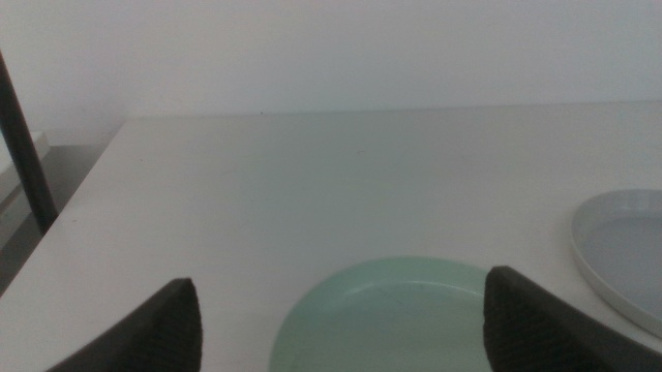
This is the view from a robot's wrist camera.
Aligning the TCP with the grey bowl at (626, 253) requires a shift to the right.
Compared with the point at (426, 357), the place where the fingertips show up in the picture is higher.
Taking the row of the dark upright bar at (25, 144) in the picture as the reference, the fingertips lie below it.
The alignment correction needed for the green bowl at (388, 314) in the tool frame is 3.5 centimeters right and 11.9 centimeters down.
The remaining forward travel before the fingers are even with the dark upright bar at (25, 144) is 30.0 centimeters.
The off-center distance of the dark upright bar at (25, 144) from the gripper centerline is 27.2 centimeters left.
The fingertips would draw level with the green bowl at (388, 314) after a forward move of 16.1 centimeters.
